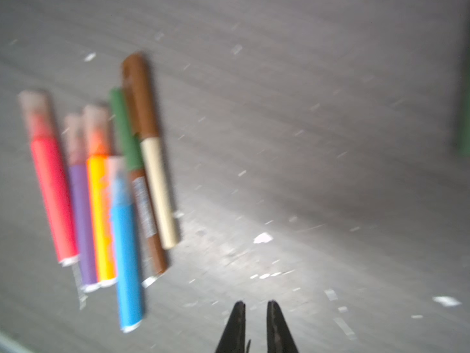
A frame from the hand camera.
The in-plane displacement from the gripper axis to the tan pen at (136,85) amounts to 8.5 cm left and 7.9 cm up.
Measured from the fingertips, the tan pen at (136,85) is 16.0 cm away.
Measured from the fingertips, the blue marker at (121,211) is 13.3 cm away.
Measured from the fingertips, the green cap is 14.1 cm away.
